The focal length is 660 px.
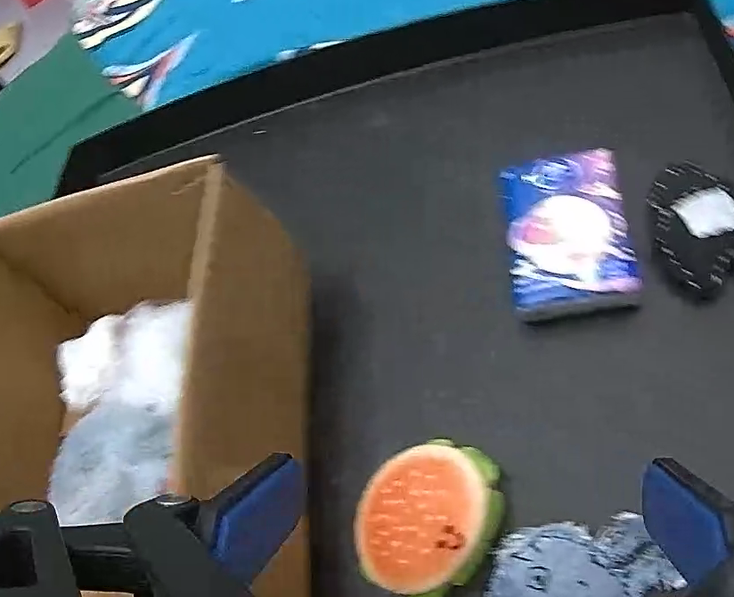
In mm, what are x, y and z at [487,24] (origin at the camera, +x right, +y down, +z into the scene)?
(59, -142, 319)

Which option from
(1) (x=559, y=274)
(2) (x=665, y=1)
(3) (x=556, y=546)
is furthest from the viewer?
(2) (x=665, y=1)

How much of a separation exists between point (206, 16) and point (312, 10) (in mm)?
103

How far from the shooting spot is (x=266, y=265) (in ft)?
0.818

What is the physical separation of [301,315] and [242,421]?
0.209 ft

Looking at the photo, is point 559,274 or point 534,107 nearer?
point 559,274

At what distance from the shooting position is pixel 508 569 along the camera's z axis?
210mm

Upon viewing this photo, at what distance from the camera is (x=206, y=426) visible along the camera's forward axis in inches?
7.65

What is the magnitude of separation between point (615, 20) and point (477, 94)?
0.279 feet

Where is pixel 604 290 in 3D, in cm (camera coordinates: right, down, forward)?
(8.8, -0.3, 23.7)

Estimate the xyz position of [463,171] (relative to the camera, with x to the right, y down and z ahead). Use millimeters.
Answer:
(44, -60, 306)

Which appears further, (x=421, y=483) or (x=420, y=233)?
(x=420, y=233)

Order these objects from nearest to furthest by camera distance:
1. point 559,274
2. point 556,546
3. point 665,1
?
point 556,546 → point 559,274 → point 665,1

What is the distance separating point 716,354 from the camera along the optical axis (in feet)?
0.750

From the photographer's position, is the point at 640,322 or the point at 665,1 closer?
the point at 640,322

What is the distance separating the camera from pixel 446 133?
1.049 feet

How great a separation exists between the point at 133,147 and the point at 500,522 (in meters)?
0.314

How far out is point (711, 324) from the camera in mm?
234

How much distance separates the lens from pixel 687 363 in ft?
0.759

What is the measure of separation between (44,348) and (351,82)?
0.215 m

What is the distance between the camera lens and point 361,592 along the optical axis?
0.236 metres

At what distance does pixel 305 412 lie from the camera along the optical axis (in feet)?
0.828

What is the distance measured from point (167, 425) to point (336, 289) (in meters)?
0.111
